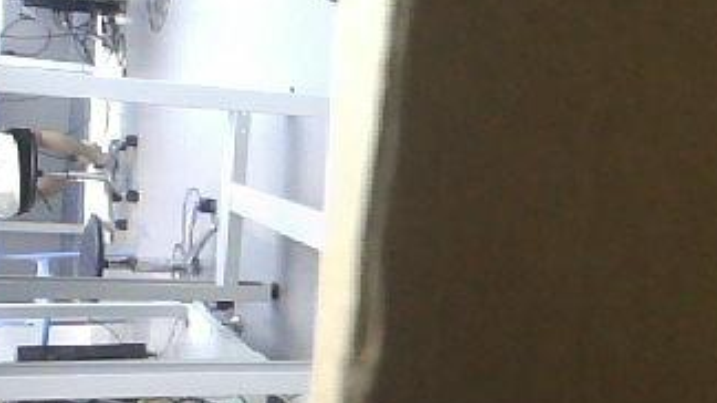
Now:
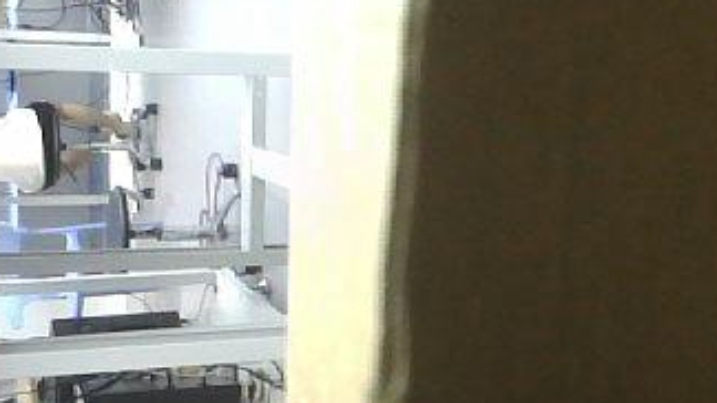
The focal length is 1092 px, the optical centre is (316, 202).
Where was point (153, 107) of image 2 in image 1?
[132, 139]
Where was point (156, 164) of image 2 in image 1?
[131, 196]
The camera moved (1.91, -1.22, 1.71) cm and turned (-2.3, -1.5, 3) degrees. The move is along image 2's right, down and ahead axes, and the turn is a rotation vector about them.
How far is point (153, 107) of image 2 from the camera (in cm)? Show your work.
In image 1: (132, 139)
Lens distortion: small
Corrected for the turn = (132, 139) rotated by (2.3, 1.5, -3) degrees = (157, 104)
Disparity in x = 157 − 153 = 4 px, too small to triangulate
Depth by eye ≈ 554.2 cm
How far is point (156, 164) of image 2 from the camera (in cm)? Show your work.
In image 1: (131, 196)
Lens distortion: small
Corrected for the turn = (131, 196) rotated by (2.3, 1.5, -3) degrees = (159, 161)
Disparity in x = 159 − 156 = 3 px, too small to triangulate
Depth by eye ≈ 550.6 cm
